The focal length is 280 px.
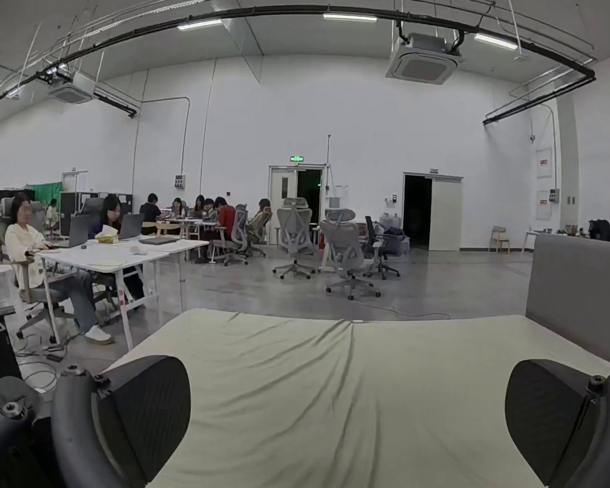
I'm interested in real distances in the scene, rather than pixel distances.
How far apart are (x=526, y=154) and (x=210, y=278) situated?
8.851 meters

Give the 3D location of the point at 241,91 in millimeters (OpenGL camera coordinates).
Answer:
(-1898, 4161, -6964)

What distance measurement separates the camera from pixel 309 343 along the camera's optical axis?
3.993 ft

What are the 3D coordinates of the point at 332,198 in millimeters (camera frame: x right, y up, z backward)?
(690, 1155, -7024)

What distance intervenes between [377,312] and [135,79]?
9.758 metres

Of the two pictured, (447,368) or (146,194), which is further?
(146,194)

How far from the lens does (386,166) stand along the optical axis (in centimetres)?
687.6

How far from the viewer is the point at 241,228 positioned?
4.995 metres

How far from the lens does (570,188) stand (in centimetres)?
505.1

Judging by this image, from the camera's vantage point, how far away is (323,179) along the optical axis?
277.67 inches

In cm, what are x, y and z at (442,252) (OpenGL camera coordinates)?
(358.2, -27.1, -675.7)

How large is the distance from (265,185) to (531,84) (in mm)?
8458

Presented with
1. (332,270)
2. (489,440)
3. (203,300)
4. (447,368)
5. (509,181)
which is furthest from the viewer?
(509,181)

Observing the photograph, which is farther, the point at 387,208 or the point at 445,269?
the point at 387,208

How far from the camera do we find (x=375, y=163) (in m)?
6.893

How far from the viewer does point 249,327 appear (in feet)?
4.446

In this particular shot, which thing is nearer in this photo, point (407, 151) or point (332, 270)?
point (332, 270)

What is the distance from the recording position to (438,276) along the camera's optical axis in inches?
171.71

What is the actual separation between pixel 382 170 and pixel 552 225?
5.034 meters

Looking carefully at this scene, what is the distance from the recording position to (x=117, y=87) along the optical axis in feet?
23.824

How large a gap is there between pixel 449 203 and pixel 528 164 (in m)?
3.085

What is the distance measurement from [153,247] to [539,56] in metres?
8.570

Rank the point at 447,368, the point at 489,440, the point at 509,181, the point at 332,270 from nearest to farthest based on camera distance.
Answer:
the point at 489,440 → the point at 447,368 → the point at 332,270 → the point at 509,181
